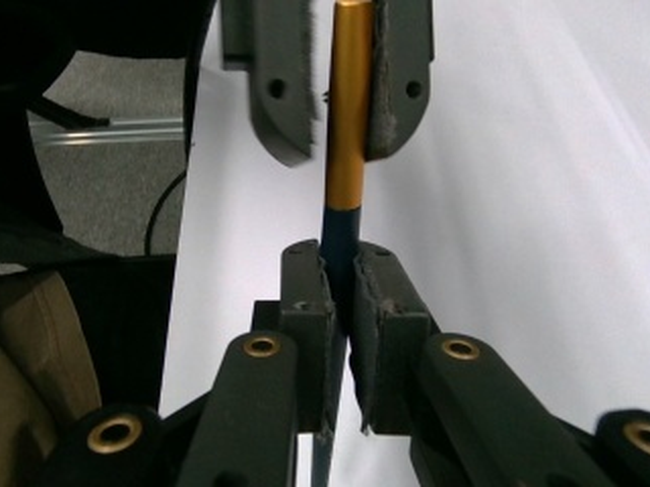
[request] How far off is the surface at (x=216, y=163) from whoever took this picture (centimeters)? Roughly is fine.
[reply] Approx. 25 cm
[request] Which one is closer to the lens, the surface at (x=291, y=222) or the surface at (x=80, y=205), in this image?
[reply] The surface at (x=291, y=222)
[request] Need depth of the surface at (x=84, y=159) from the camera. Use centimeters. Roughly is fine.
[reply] Approx. 110 cm
